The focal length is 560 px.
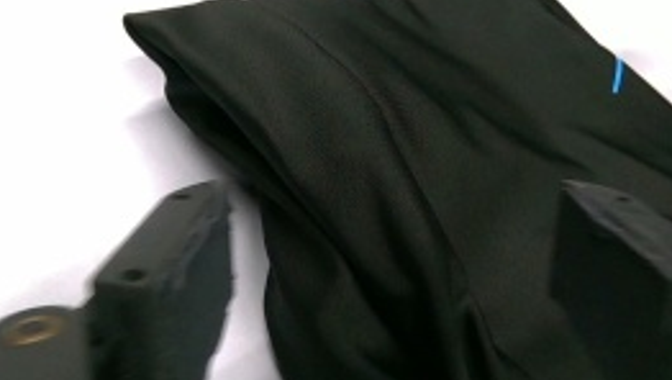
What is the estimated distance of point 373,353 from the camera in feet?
0.38

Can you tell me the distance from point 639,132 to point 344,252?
0.15m

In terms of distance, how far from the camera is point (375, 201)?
12.5cm

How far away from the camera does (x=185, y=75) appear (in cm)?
14.0

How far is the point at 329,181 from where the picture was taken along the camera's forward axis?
0.13m

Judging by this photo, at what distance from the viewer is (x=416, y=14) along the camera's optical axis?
20.9 cm

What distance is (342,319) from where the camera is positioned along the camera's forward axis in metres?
0.12

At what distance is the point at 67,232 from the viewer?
0.13 meters

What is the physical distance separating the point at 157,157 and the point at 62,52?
4.2 centimetres

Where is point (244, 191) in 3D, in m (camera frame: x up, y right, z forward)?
(0.000, -0.025, 0.157)

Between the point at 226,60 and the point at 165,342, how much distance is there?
0.09m

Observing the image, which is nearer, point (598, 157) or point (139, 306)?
point (139, 306)

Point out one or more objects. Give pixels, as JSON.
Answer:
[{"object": "cloth", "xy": [429, 163]}]

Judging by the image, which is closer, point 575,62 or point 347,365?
point 347,365

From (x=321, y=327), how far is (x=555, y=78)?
0.15m

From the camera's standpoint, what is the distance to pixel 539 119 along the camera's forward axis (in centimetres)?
20.0

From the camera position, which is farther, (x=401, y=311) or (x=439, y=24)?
(x=439, y=24)

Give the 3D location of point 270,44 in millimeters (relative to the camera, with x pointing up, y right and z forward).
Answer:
(36, -16, 142)
